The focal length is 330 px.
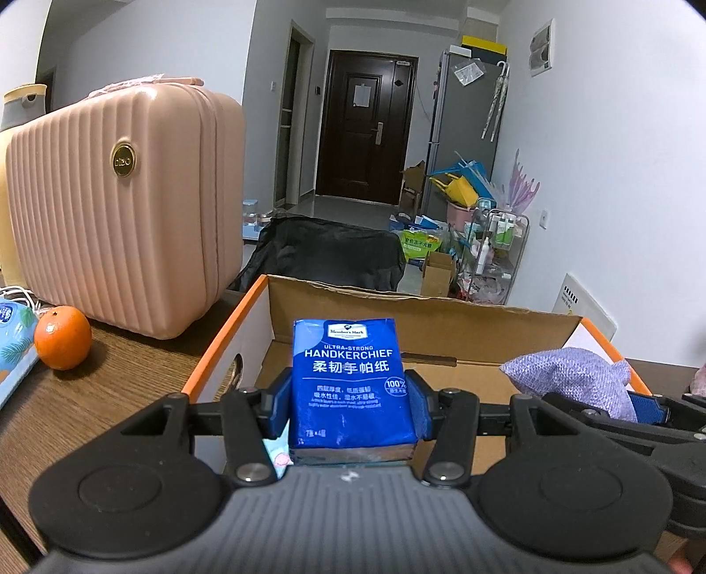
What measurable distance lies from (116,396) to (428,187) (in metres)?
2.700

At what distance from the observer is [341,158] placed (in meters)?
4.325

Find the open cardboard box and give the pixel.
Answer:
[396,317]

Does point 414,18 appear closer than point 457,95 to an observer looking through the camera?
No

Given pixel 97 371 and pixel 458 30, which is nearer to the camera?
pixel 97 371

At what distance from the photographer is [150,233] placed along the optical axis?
21.8cm

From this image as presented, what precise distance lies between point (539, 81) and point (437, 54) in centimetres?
270.6

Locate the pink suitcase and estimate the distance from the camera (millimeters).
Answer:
(128,213), 212 millimeters

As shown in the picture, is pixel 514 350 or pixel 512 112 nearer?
pixel 514 350

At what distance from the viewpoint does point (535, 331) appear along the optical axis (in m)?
0.296

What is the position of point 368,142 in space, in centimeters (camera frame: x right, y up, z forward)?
(23.7, 207.5, 415.6)

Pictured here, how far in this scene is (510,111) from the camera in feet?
6.596

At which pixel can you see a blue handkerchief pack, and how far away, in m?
(352, 382), 0.138 m

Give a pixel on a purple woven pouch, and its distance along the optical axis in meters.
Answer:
(573, 375), 0.149 meters

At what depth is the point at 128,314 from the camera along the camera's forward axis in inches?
10.22

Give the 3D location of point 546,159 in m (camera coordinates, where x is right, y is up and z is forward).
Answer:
(1.036, 0.720, 1.418)

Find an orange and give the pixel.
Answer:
[63,337]

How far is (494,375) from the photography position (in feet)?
0.997

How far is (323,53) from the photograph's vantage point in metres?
3.495

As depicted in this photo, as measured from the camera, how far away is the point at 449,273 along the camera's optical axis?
1872 millimetres

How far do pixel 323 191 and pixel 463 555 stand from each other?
4.825m

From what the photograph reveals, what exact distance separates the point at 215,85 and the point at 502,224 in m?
2.275
